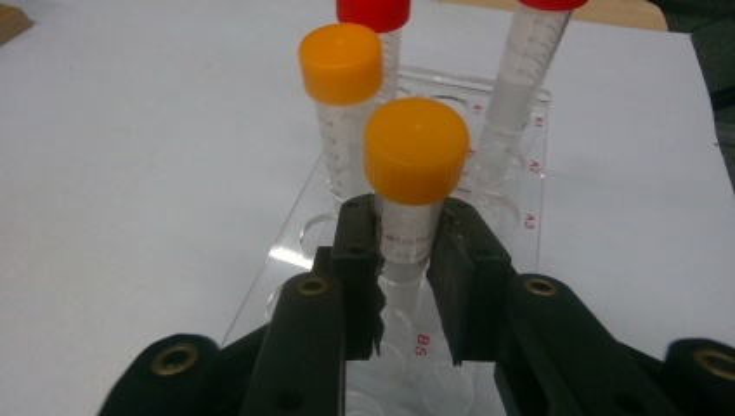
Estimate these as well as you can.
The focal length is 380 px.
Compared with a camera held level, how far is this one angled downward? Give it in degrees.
approx. 55°
